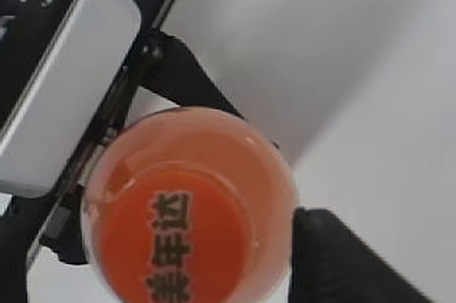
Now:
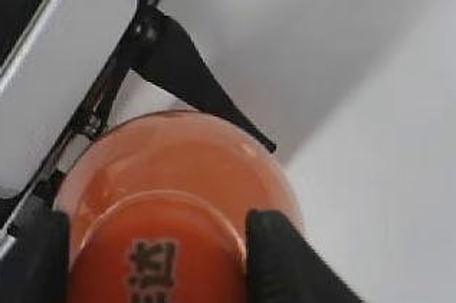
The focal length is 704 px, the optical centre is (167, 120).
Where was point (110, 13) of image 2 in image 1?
[118, 28]
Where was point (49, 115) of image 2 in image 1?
[72, 121]
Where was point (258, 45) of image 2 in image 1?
[257, 61]
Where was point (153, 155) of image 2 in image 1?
[162, 142]
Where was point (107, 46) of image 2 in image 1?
[117, 58]
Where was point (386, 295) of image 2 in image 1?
hidden
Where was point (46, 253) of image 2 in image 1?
on the gripper
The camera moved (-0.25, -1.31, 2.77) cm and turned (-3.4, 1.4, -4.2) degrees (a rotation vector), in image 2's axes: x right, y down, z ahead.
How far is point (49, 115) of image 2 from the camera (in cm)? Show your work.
Same point in image 1: (72, 121)
Lens distortion: small
With the camera's turn undone = (72, 121) rotated by (3.4, -1.4, 4.2) degrees = (56, 72)
Parallax in y = 72 - 115 = -43 px
Pixels from centre = 72 - 120 = -48 px
Depth = (focal length * move down - pixels from centre * move ahead) / parallax = (704 * (-1.31) - (-48) * 2.77) / (-43) = (-922.24 - (-132.96)) / (-43) = -789.28 / (-43) = 18.4 cm
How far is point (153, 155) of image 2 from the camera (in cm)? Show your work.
Same point in image 1: (162, 142)
Lens distortion: small
With the camera's turn undone = (162, 142) rotated by (3.4, -1.4, 4.2) degrees = (145, 99)
Parallax in y = 99 - 155 = -56 px
Pixels from centre = 99 - 120 = -21 px
Depth = (focal length * move down - pixels from centre * move ahead) / parallax = (704 * (-1.31) - (-21) * 2.77) / (-56) = (-922.24 - (-58.17)) / (-56) = -864.07 / (-56) = 15.4 cm
